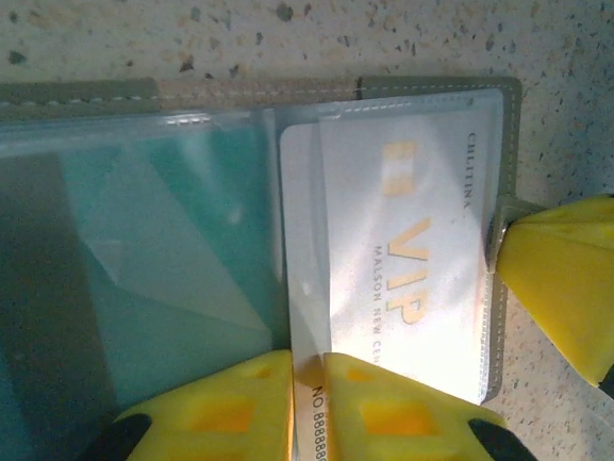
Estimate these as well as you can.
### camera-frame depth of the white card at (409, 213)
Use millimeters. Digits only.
99

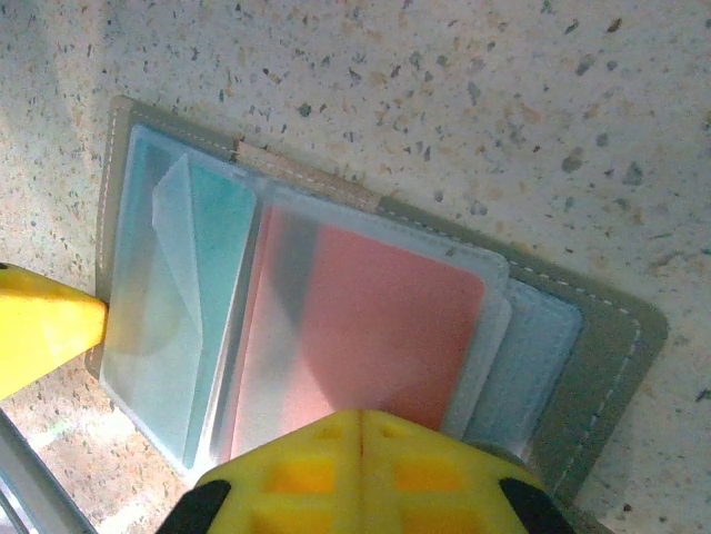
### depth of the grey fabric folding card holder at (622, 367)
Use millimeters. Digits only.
75

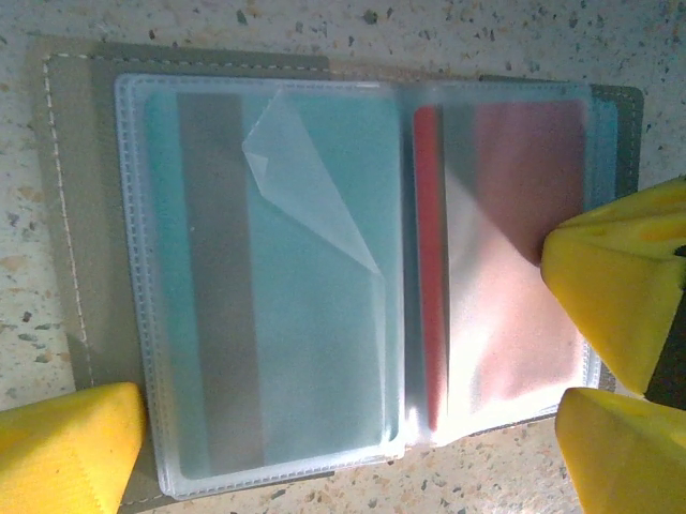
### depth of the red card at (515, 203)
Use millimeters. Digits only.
109

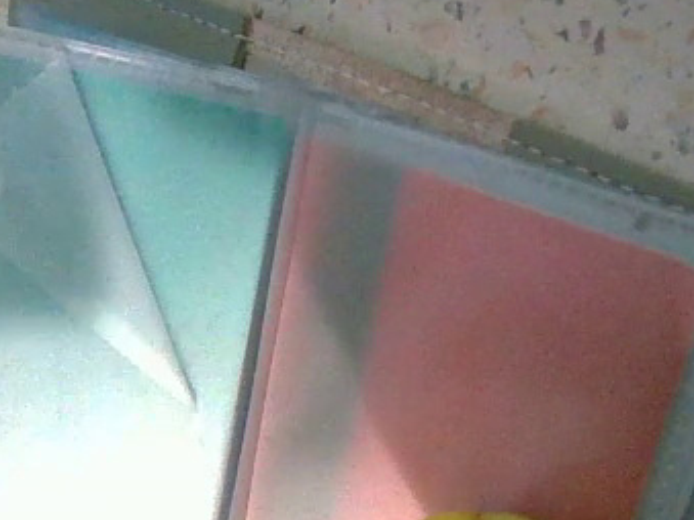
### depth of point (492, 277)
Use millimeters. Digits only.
87

